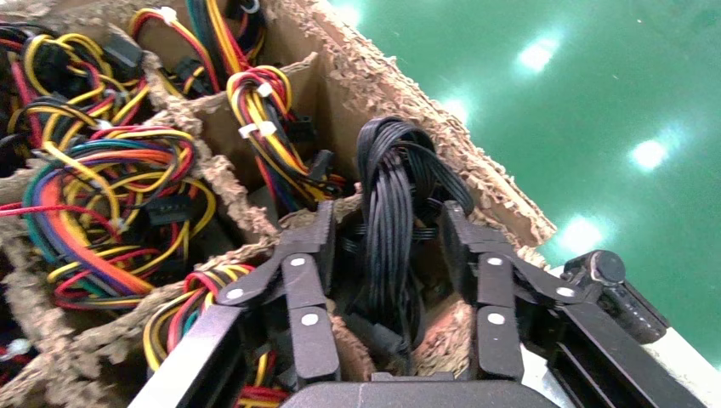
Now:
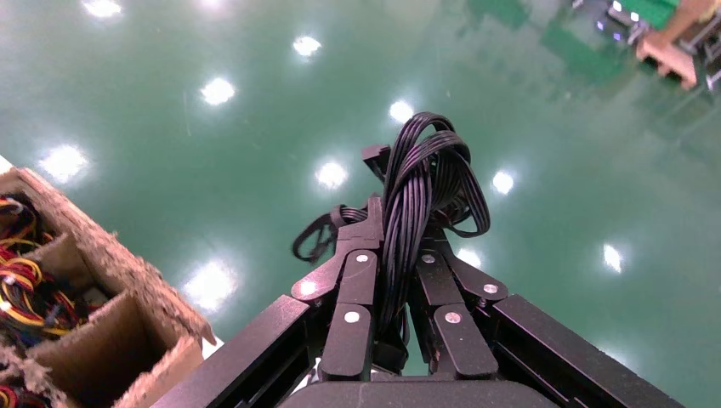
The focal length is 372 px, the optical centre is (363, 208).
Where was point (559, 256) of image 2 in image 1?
out of view
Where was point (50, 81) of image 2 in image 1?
out of view
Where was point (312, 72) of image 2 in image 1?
out of view
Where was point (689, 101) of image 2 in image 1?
out of view
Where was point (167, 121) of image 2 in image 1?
hidden
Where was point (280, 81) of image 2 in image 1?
out of view
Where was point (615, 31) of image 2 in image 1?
out of view
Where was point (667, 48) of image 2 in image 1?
out of view
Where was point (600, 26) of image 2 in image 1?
out of view
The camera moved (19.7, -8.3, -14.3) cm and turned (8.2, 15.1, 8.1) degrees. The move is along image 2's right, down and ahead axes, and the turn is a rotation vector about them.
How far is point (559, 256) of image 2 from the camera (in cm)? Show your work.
Same point in image 1: out of view, so can't triangulate
Depth ≈ 209.0 cm
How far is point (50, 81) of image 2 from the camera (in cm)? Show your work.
Same point in image 1: out of view, so can't triangulate
Depth ≈ 156.0 cm
